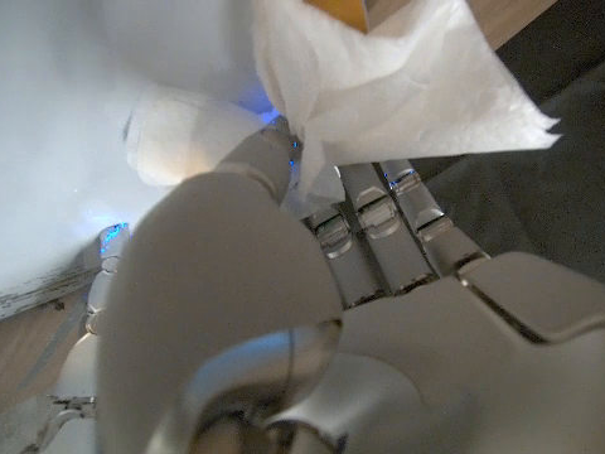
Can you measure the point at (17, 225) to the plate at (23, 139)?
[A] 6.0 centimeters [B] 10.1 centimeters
A
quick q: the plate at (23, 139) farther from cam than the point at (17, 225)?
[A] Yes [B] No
B
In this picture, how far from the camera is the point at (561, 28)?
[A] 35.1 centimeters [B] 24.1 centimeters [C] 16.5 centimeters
B
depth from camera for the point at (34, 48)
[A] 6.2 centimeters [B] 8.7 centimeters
B
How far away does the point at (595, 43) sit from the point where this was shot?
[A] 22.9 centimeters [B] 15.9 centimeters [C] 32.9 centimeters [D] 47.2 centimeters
A
